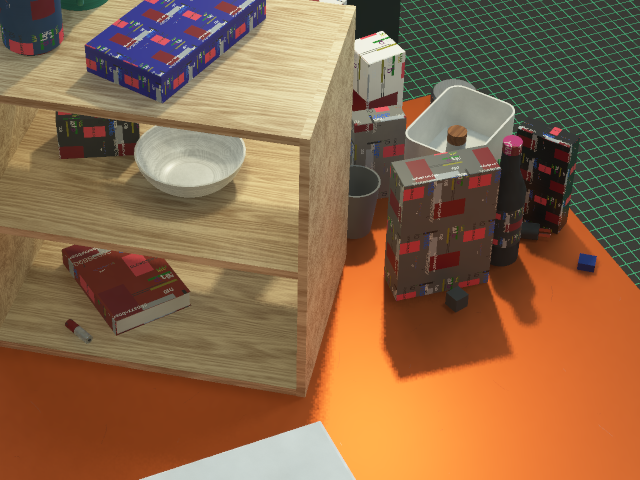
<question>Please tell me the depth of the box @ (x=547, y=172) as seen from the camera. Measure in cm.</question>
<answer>~265 centimeters</answer>
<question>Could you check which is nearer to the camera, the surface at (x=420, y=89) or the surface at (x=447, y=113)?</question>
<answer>The surface at (x=447, y=113)</answer>
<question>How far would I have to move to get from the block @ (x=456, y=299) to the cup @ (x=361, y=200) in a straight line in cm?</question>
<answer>~22 centimeters</answer>
